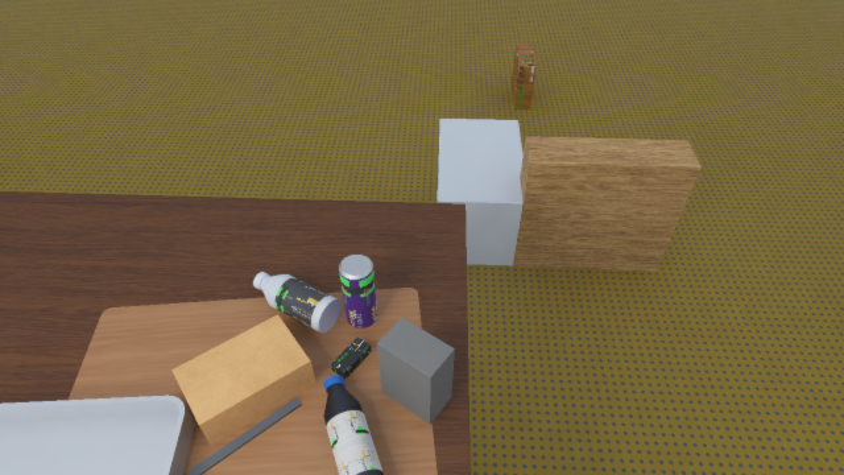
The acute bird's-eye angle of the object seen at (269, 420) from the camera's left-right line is 41°.
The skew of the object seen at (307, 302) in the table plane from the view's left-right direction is 31°.
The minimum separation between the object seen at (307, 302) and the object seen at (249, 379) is 2.8 cm.
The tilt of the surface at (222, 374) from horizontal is 0°.
